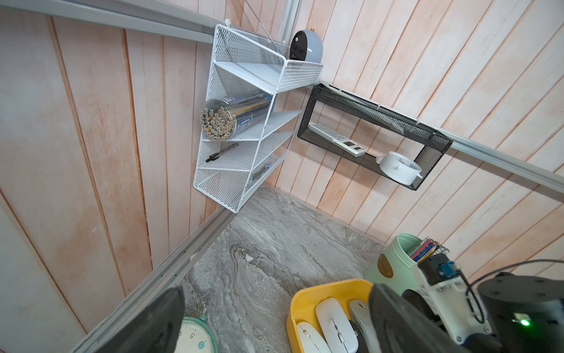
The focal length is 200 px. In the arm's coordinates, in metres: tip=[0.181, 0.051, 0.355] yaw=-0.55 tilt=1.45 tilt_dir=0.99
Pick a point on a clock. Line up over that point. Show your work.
Clock: at (196, 339)
Spot straight below the gripper: below the picture
Error right in the picture ≈ -0.053 m
Error up in the picture ≈ 0.084 m
Picture right, in the arm's axes = (cos(yaw), sin(yaw)) = (cos(-0.55), sin(-0.55)) = (0.853, -0.523)
Picture up, in the arm's axes = (-sin(yaw), cos(yaw)) = (0.523, 0.853)
Move = error right × picture right + error up × picture up = -0.053 × (0.853, -0.523) + 0.084 × (0.523, 0.853) = (-0.001, 0.099) m
Goal = tip + move = (0.181, 0.051) + (-0.001, 0.099) = (0.180, 0.150) m
Length of the move = √((-0.001)² + 0.099²) = 0.099 m
Lined up already (within 0.02 m)? 0.099 ≥ 0.02, so no
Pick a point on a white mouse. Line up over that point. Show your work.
White mouse: at (337, 330)
Spot straight below the gripper: below the picture
Error right in the picture ≈ 0.202 m
Error up in the picture ≈ 0.113 m
Picture right, in the arm's axes = (cos(yaw), sin(yaw)) = (cos(-0.55), sin(-0.55)) = (0.853, -0.523)
Picture up, in the arm's axes = (-sin(yaw), cos(yaw)) = (0.523, 0.853)
Move = error right × picture right + error up × picture up = 0.202 × (0.853, -0.523) + 0.113 × (0.523, 0.853) = (0.231, -0.009) m
Goal = tip + move = (0.181, 0.051) + (0.231, -0.009) = (0.412, 0.042) m
Length of the move = √(0.231² + (-0.009)²) = 0.231 m
Lined up already (within 0.02 m)? 0.231 ≥ 0.02, so no
